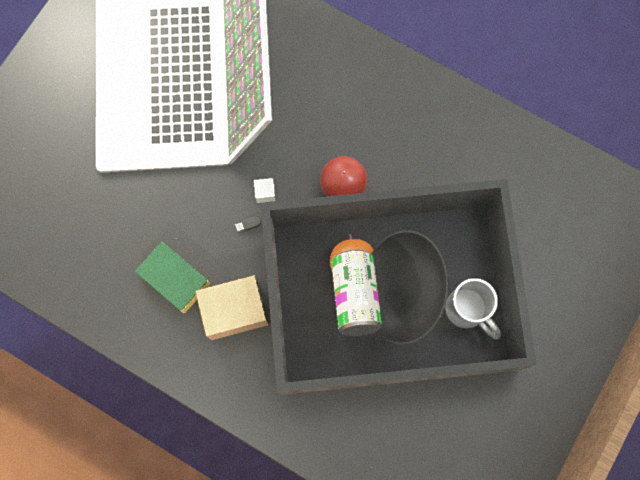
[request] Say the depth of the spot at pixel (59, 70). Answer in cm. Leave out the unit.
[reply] 148
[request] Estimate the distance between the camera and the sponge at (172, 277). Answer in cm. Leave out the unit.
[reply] 136
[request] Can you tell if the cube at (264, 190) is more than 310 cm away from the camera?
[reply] no
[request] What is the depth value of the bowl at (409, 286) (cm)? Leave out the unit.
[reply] 129
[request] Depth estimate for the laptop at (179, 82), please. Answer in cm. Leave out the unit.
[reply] 146
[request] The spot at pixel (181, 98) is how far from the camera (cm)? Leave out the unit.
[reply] 146
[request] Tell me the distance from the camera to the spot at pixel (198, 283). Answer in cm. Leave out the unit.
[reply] 136
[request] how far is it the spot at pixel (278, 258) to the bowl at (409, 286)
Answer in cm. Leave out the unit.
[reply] 24
